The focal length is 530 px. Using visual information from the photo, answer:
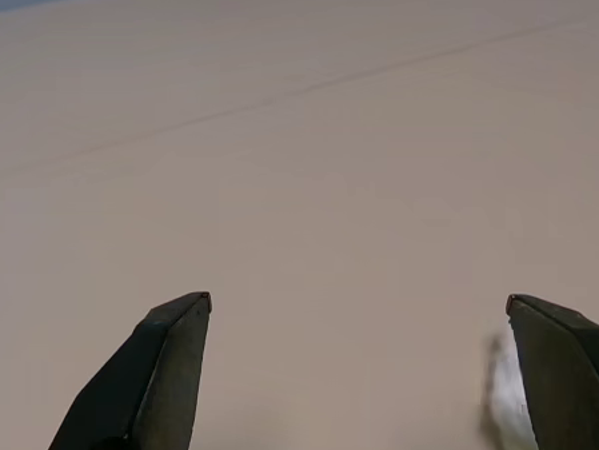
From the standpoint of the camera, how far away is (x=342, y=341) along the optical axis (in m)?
0.212

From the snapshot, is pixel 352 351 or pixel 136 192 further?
pixel 136 192

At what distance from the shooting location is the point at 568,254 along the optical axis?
9.50 inches

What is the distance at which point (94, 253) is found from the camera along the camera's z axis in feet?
0.915

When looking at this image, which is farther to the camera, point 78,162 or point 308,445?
point 78,162

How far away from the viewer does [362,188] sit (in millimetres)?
304

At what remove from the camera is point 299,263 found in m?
0.255

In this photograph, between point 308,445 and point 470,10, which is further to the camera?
point 470,10

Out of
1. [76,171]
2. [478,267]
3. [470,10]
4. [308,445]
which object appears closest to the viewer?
[308,445]

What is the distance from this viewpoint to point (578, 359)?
9.1 cm

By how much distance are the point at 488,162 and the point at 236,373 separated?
0.201m

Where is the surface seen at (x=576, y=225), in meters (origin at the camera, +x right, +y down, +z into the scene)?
(0.137, 0.000, 0.259)

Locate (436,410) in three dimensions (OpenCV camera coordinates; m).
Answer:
(0.048, 0.065, 0.180)

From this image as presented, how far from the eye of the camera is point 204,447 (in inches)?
7.03

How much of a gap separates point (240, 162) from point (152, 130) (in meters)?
0.092

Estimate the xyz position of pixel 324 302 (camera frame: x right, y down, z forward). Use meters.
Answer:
(0.011, 0.035, 0.232)

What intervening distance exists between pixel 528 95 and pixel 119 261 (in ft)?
0.995

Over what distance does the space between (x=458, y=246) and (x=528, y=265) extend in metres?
0.033

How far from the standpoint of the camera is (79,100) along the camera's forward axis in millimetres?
456

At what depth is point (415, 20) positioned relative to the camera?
546mm

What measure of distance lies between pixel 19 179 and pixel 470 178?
0.942ft

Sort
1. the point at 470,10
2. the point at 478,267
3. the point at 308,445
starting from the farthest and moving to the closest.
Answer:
1. the point at 470,10
2. the point at 478,267
3. the point at 308,445

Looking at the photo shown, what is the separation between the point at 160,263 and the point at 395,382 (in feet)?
0.441
